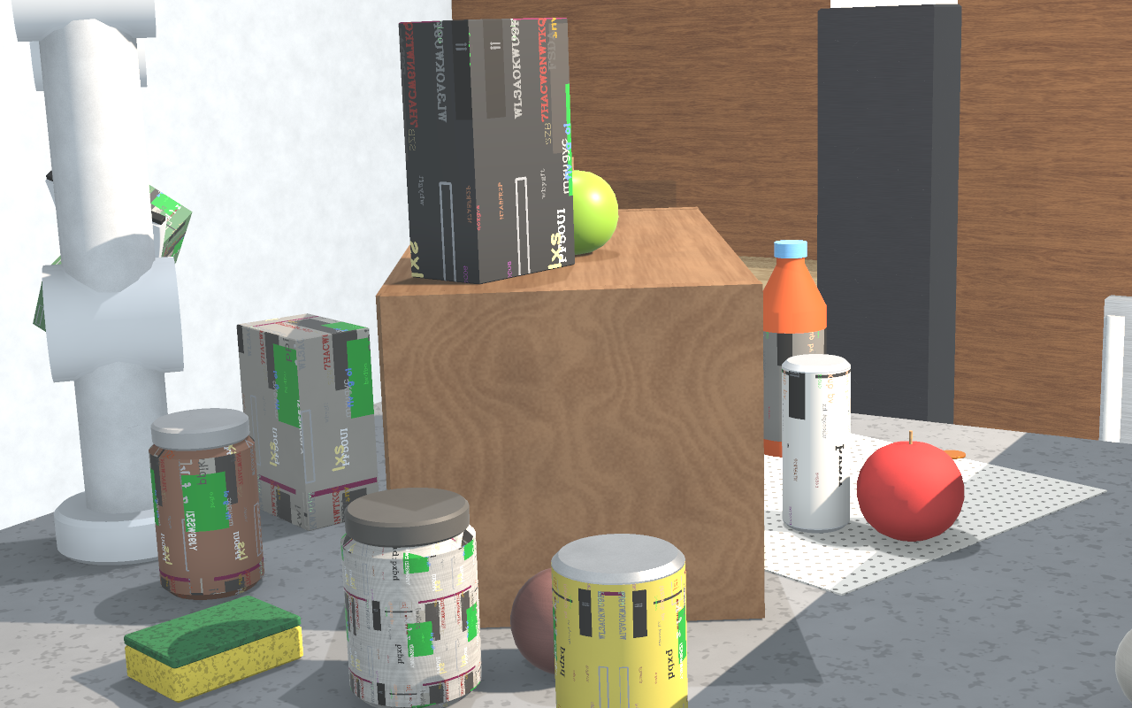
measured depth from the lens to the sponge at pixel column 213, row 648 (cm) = 94.8
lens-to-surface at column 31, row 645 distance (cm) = 103.5
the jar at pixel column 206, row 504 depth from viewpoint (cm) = 109.0
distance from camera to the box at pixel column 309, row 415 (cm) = 124.1
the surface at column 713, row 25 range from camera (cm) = 409.1
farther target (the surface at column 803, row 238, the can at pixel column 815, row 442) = surface at column 803, row 238
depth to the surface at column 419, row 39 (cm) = 102.2
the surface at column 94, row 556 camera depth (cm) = 118.6
